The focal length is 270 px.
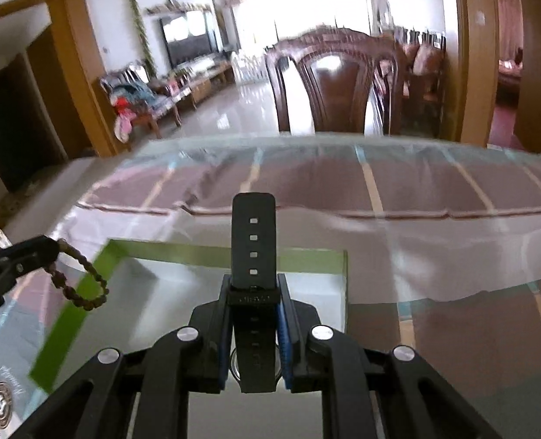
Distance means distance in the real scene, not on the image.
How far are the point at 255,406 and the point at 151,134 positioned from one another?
3.549m

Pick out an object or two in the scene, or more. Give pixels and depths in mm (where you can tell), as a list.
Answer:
- black watch strap [253, 263]: 109 mm
- tablecloth [456, 315]: 222 mm
- round dark emblem [1, 405]

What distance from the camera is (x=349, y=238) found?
12.75 inches

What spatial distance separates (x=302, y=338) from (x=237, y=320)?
0.032 metres

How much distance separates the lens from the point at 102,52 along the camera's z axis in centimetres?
230.8

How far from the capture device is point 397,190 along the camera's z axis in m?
0.386

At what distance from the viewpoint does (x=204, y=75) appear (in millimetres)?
3750

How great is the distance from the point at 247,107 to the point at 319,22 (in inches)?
114.43

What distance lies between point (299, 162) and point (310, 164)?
0.072 ft

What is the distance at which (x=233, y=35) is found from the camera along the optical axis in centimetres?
468.3

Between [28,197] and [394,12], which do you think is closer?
[28,197]

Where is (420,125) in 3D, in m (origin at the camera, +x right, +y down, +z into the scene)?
(1.394, -0.847, 2.078)

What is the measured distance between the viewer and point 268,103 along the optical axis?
334.2 cm

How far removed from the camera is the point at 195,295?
0.296 m

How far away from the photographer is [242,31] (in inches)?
180.97

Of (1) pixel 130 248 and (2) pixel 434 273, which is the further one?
(1) pixel 130 248

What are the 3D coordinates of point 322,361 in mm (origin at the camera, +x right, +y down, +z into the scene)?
(16, 41, 69)

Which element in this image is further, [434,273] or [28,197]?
[28,197]
